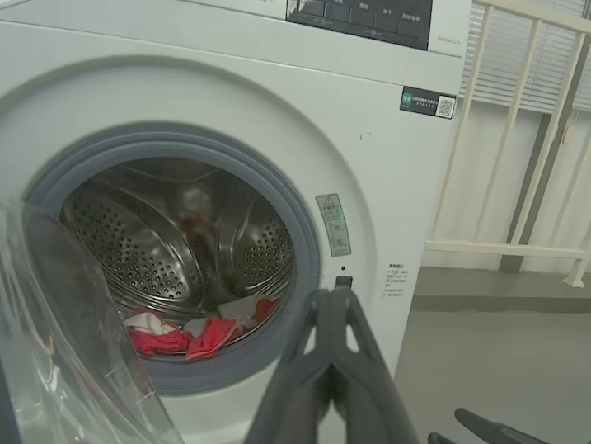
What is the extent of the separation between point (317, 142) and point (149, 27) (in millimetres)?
192

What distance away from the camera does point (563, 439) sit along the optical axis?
33.06 inches

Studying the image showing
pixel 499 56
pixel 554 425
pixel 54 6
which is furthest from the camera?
pixel 499 56

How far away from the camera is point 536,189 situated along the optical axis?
1.48 meters

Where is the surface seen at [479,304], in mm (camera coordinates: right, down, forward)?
(673, 306, 1400)

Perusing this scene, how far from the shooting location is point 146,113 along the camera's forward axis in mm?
403

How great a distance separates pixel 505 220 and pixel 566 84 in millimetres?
545

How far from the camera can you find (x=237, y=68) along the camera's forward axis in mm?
391

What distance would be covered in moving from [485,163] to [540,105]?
27.7cm

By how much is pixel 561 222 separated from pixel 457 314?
0.59 metres

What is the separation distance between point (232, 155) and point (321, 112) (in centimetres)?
10.4

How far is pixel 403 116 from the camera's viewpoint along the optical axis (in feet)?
1.42

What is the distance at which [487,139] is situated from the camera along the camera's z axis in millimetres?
1430

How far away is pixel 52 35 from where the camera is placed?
37.2 centimetres

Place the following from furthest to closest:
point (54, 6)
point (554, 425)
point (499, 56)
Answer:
point (499, 56) → point (554, 425) → point (54, 6)

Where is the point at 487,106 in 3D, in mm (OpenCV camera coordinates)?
(690, -414, 1389)

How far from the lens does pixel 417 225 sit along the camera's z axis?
1.557 ft

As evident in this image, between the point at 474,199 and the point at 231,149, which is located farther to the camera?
the point at 474,199

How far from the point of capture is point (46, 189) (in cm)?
41.4

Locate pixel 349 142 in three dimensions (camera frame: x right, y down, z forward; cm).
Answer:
(5.9, -8.4, 43.1)

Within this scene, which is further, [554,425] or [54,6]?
[554,425]

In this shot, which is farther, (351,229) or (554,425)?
(554,425)

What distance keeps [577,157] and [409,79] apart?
1391mm
